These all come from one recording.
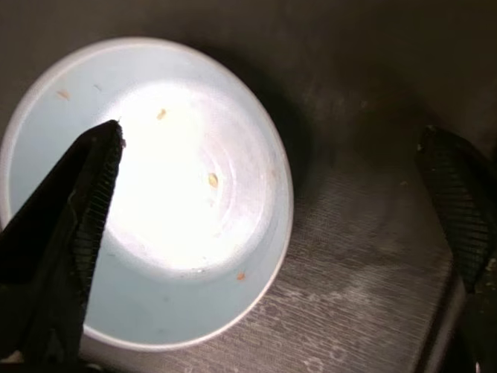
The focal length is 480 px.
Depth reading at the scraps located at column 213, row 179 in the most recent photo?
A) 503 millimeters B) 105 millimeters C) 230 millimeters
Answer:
C
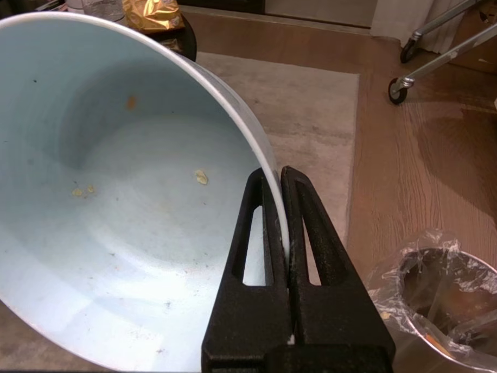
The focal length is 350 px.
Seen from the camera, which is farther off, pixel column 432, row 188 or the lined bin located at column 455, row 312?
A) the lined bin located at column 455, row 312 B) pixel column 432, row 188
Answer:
B
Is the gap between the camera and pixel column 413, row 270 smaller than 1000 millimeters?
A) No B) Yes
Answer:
B
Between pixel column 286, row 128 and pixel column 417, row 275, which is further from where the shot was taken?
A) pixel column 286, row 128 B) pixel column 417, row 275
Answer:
A
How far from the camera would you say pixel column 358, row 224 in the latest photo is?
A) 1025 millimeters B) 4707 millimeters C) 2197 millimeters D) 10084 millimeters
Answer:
A
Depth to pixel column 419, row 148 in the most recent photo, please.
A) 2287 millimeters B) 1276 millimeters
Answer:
B
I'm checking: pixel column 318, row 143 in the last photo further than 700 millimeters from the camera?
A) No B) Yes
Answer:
B
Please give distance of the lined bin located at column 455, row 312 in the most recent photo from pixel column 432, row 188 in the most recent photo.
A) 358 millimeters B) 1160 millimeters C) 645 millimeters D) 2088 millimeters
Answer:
C
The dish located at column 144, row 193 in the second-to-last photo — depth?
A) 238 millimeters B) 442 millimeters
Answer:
A
